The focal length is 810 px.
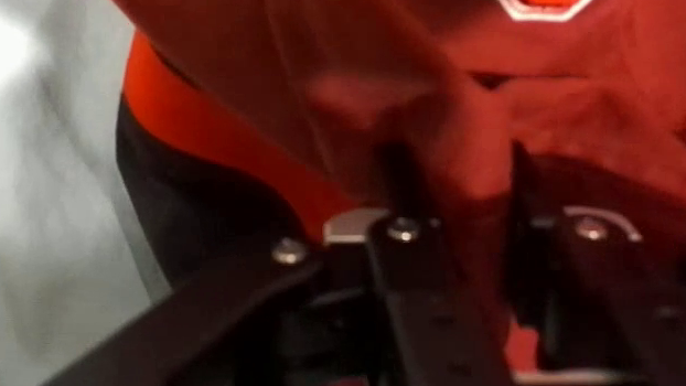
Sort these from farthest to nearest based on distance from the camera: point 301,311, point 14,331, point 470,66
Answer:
point 14,331 > point 470,66 > point 301,311

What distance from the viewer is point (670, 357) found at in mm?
95

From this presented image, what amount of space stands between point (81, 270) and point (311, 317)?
169 mm

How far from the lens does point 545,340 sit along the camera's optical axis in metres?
0.143

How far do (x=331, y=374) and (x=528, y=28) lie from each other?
0.066 m

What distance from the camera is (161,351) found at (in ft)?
0.328

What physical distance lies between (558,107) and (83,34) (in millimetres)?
164

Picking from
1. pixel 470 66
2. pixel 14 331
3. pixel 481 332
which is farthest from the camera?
pixel 14 331

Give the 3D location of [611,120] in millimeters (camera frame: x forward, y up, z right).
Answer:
(145, 13, 48)

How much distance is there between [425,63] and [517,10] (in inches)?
0.72

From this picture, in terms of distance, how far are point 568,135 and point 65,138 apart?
0.171 meters

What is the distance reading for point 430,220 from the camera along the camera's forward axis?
13.8 centimetres

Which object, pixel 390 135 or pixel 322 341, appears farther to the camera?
pixel 390 135

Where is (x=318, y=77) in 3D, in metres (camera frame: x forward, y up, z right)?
(0.143, 0.021, -0.004)

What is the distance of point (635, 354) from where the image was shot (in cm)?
9.7

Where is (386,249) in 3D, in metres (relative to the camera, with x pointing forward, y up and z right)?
(0.125, -0.008, 0.007)

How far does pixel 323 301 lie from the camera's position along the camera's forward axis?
0.397 ft

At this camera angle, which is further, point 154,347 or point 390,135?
point 390,135

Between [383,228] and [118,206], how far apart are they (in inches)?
6.17

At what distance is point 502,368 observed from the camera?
93mm

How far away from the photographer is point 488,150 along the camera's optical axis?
13.7cm

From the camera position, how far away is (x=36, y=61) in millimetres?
249

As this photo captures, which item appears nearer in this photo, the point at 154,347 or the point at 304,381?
the point at 154,347
